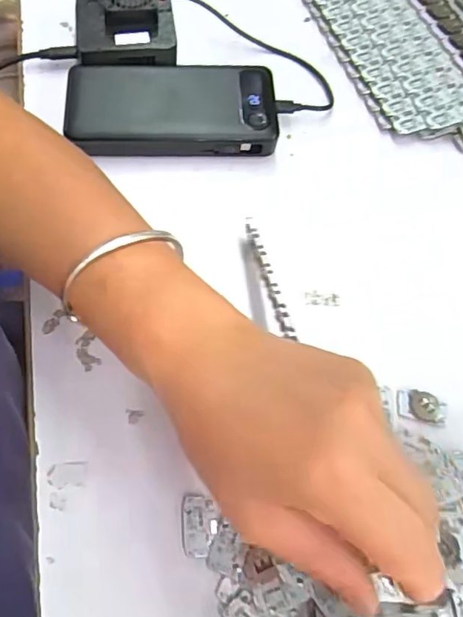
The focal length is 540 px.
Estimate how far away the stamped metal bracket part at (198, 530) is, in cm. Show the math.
Edge pixels: (199, 493), (199, 560)
Physical size ≈ 3.7 cm
Size in pixels = 560 − 493 = 67 px
Depth = focal length × physical size ÷ size in pixels = 540 × 3.7 ÷ 67 = 29.8 cm
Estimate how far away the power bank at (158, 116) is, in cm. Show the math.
Edge pixels: (65, 109), (277, 112)
Physical size ≈ 16.2 cm
Size in pixels = √((277 − 65)² + (112 − 109)²) = 212 px
Depth = focal length × physical size ÷ size in pixels = 540 × 16.2 ÷ 212 = 41.3 cm
